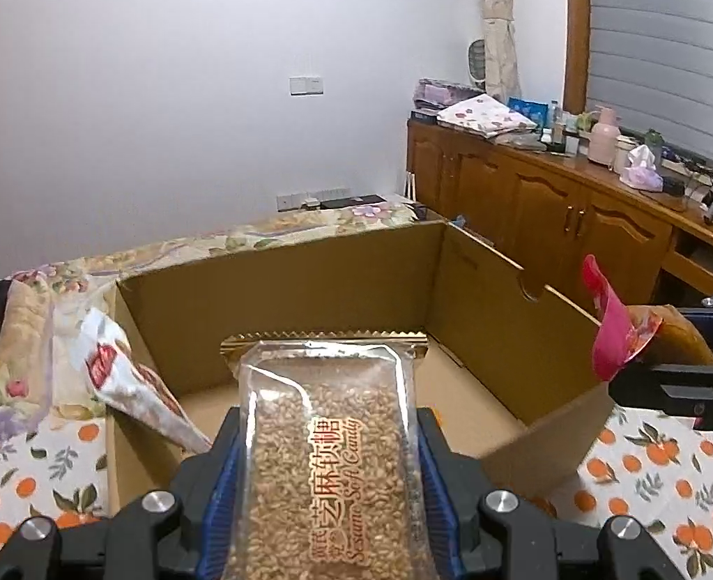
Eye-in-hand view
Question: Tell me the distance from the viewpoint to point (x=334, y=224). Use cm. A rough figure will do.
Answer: 141 cm

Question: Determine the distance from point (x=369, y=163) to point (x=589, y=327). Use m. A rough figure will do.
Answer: 2.12 m

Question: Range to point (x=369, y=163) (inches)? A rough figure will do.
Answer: 89 in

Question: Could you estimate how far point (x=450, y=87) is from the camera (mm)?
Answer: 1973 mm

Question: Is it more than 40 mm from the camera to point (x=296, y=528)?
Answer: Yes

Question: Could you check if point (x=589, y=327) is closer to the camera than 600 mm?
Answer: Yes

